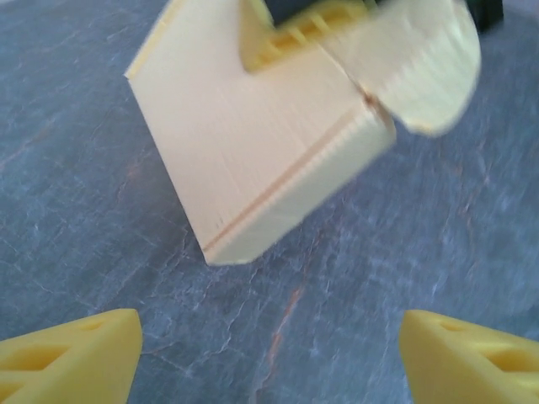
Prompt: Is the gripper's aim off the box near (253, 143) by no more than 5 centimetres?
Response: yes

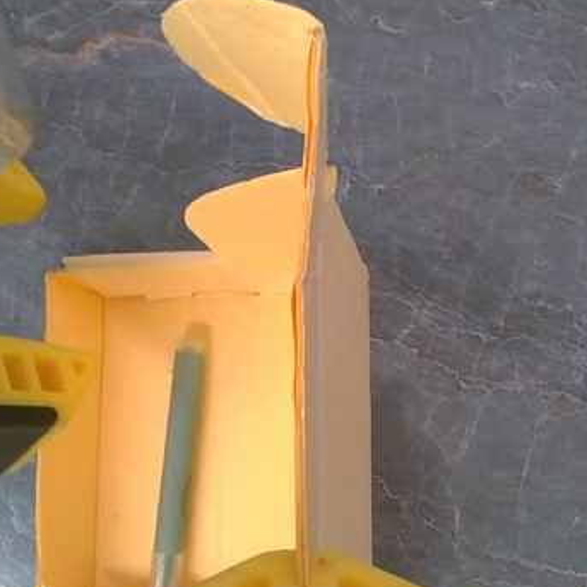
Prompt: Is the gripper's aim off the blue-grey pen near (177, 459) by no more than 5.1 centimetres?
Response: no

